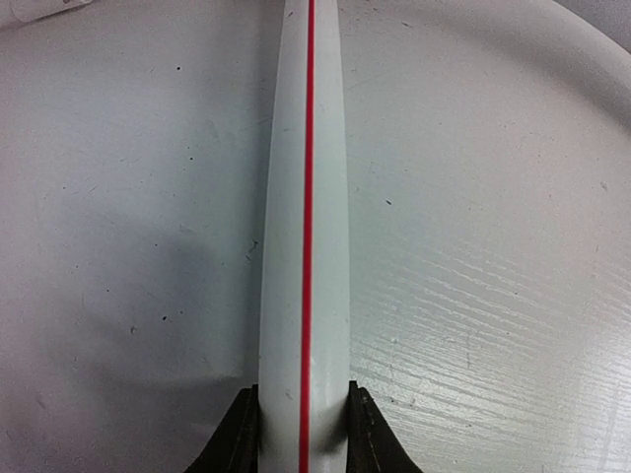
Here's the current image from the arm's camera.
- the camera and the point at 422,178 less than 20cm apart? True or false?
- true
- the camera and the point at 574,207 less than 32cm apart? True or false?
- true
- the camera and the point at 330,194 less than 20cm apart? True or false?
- true
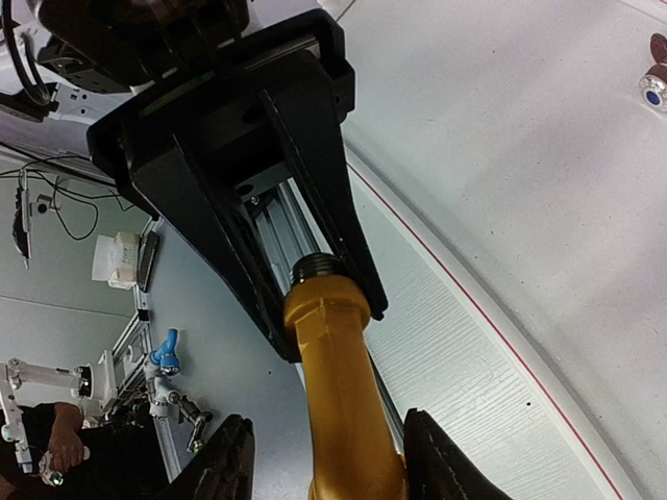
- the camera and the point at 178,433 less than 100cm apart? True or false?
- true
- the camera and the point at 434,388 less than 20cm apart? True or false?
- false
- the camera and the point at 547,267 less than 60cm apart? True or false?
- true
